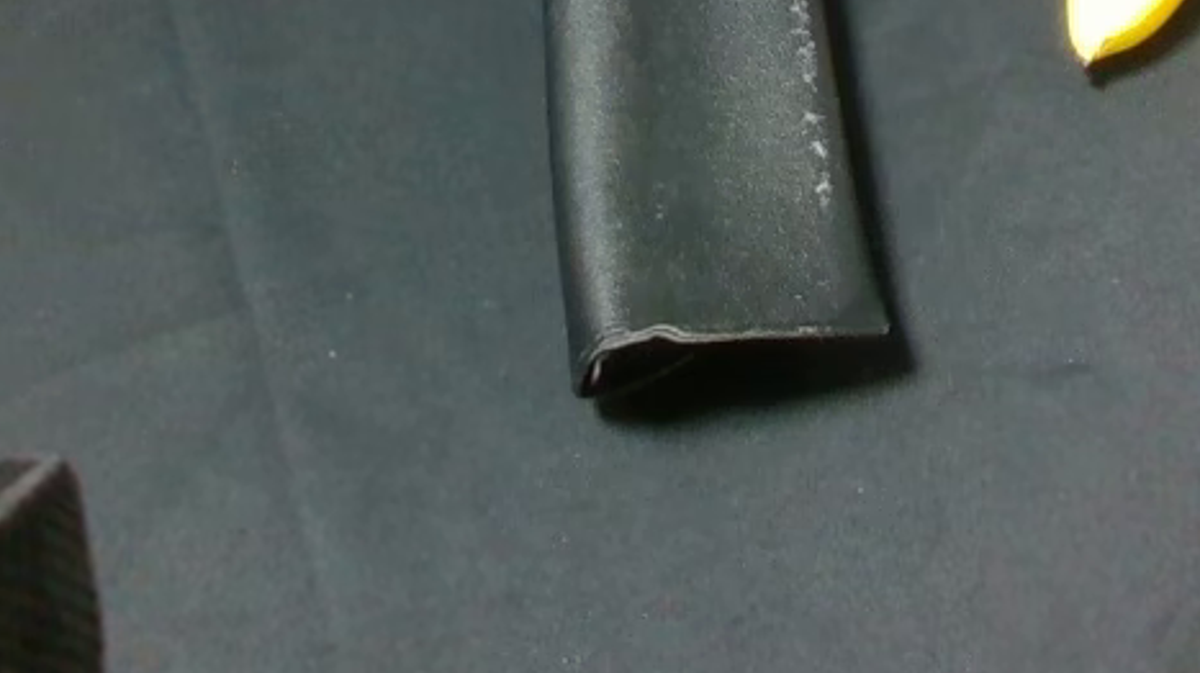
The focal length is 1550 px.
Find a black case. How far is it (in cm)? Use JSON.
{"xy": [707, 199], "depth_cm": 36.5}
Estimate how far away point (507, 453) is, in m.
0.367
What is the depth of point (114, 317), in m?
0.384
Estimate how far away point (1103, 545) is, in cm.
35.6
